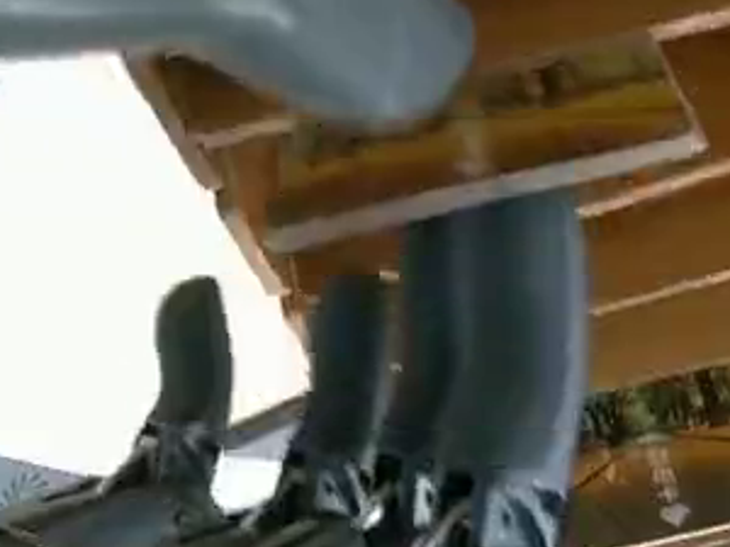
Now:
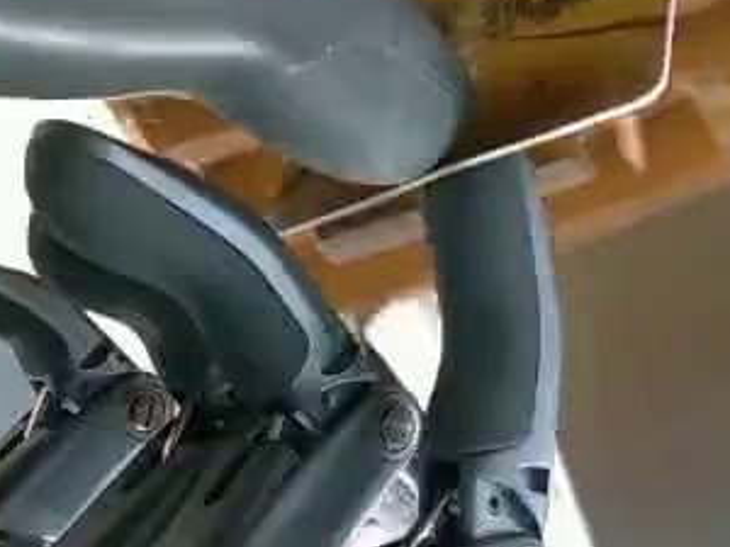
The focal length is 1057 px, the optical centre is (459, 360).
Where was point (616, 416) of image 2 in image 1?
out of view
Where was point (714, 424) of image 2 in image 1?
out of view
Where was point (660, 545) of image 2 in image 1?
out of view
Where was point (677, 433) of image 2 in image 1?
out of view
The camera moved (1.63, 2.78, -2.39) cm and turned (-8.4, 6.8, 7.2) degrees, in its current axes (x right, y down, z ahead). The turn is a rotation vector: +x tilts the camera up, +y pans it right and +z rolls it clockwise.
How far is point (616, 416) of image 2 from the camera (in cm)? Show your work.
In image 1: out of view, so can't triangulate
Depth ≈ 37.9 cm
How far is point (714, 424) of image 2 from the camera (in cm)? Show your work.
In image 1: out of view, so can't triangulate
Depth ≈ 37.0 cm
